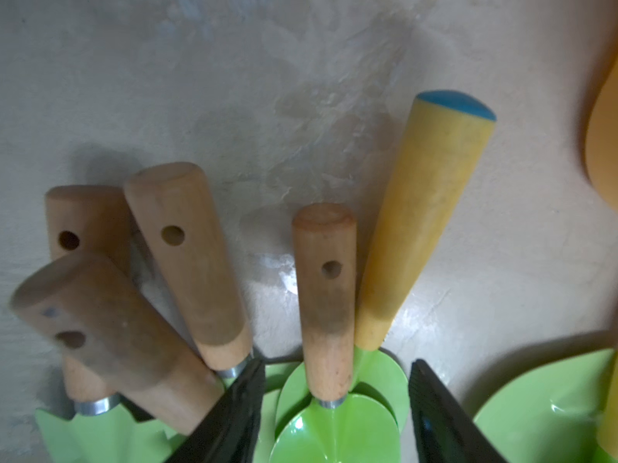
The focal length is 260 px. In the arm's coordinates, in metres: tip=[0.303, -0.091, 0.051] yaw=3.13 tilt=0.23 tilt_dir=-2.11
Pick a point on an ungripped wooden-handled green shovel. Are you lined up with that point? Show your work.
Ungripped wooden-handled green shovel: pixel (325, 304)
Going straight down, the gripper lands at: (342, 354)
Gap right in the picture ≈ -0.006 m
Gap up in the picture ≈ 0.025 m
Picture right, in the arm's axes = (cos(yaw), sin(yaw)) = (cos(3.13), sin(3.13)) = (-1.000, 0.012)
Picture up, in the arm's axes = (-sin(yaw), cos(yaw)) = (-0.012, -1.000)
Move = gap right × picture right + gap up × picture up = -0.006 × (-1.000, 0.012) + 0.025 × (-0.012, -1.000) = (0.006, -0.025) m
Target = tip + move = (0.303, -0.091) + (0.006, -0.025) = (0.309, -0.116) m
Distance to move = √(0.006² + (-0.025)²) = 0.026 m
Lined up (within 0.02 m)? 0.026 ≥ 0.02, so no
